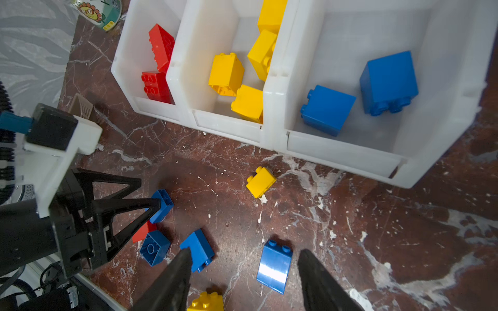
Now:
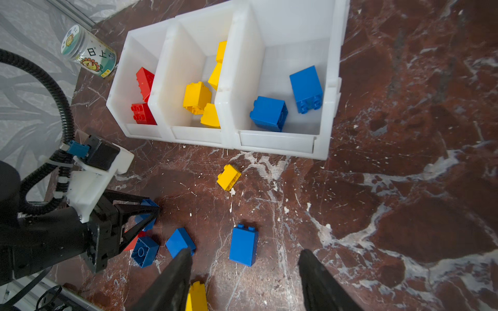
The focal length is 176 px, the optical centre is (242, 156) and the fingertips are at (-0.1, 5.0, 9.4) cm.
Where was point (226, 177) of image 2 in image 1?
[259, 183]
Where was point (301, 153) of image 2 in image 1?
[371, 174]
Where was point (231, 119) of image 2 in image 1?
[283, 116]
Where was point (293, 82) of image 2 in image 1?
[372, 71]
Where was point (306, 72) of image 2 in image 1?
[396, 59]
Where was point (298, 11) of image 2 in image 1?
out of view
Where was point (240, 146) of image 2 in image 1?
[284, 150]
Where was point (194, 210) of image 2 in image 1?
[213, 211]
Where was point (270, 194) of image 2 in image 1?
[313, 212]
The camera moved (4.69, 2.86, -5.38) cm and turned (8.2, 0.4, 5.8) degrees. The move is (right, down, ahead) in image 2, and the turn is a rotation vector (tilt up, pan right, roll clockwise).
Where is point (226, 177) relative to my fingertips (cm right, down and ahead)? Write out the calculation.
Match in image 1: (259, 183)
Lens distortion: small
Corrected for the turn = (259, 183) rotated by (-8.2, -0.4, -5.8) degrees = (262, 208)
Shift in x = 262 − 226 = 36 px
Pixels from centre = 262 − 242 = 20 px
Depth = (focal length × move right − pixels from centre × move ahead) / shift = (176 × 4.69 − 20 × (-5.38)) / 36 = (825.44 − (-107.6)) / 36 = 933.04 / 36 = 25.9 cm
Right of the camera = (x − centre x) × depth / focal length = (226 − 242) × 25.9 / 176 = -2.4 cm
Down from the camera = (y − centre y) × depth / focal length = (177 − 156) × 25.9 / 176 = 3.1 cm
Offset = (right, down, depth) − fingertips = (-2.4, 3.1, 25.9) − (-0.1, 5.0, 9.4) = (-2.3, -1.9, 16.5) cm
If I closed now, would that point be between the fingertips? no
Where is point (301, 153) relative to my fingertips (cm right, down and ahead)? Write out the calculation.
Match in image 1: (371, 174)
Lens distortion: small
Corrected for the turn = (371, 174) rotated by (-8.2, -0.4, -5.8) degrees = (374, 186)
Shift in x = 374 − 301 = 73 px
Pixels from centre = 374 − 242 = 132 px
Depth = (focal length × move right − pixels from centre × move ahead) / shift = (176 × 4.69 − 132 × (-5.38)) / 73 = (825.44 − (-710.16)) / 73 = 1535.6 / 73 = 21.0 cm
Right of the camera = (x − centre x) × depth / focal length = (301 − 242) × 21.0 / 176 = 7.0 cm
Down from the camera = (y − centre y) × depth / focal length = (153 − 156) × 21.0 / 176 = -0.4 cm
Offset = (right, down, depth) − fingertips = (7.0, -0.4, 21.0) − (-0.1, 5.0, 9.4) = (7.1, -5.4, 11.6) cm
If I closed now, would that point be between the fingertips? no
